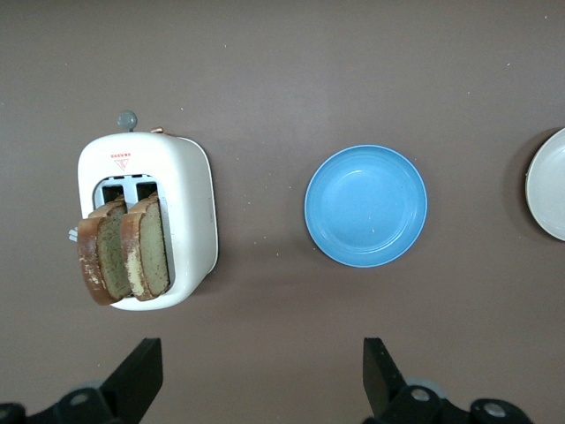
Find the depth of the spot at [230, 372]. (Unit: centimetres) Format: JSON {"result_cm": 61}
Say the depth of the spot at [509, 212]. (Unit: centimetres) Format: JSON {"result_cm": 57}
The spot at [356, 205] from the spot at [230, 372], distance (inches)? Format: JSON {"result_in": 15}
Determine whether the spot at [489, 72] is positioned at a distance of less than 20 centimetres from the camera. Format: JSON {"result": false}
